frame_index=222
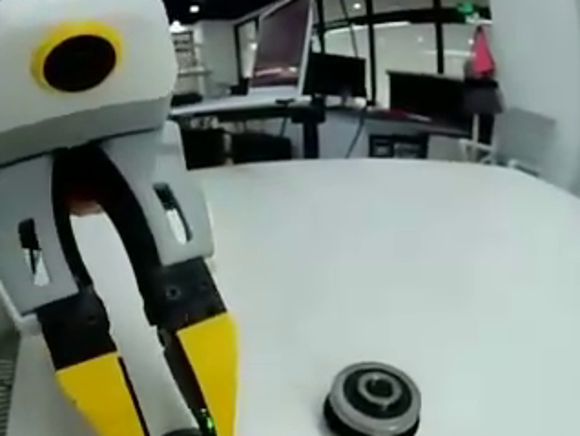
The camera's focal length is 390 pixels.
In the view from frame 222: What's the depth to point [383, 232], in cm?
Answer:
38.0 cm.
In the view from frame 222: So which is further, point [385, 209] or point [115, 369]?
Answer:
Point [385, 209].
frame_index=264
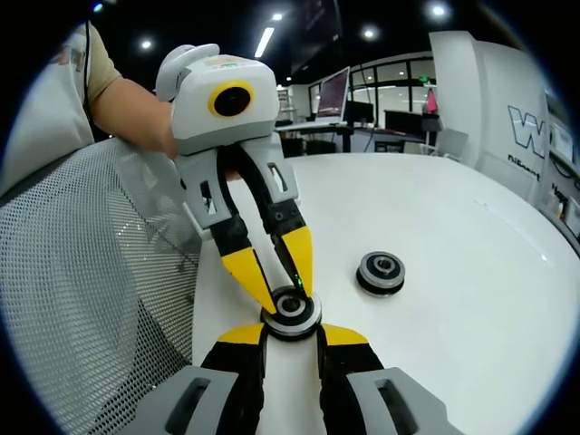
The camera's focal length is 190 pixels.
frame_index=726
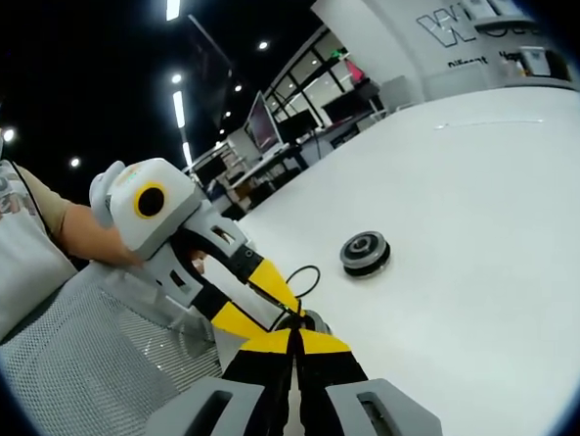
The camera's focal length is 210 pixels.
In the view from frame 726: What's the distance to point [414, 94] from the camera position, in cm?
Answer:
154.8 cm.
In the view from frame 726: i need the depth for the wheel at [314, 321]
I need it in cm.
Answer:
12.5 cm.
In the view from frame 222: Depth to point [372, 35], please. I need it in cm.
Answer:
344.9 cm.
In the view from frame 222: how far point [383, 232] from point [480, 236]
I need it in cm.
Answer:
12.8 cm.
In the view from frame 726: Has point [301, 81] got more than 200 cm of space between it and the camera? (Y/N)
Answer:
Y.
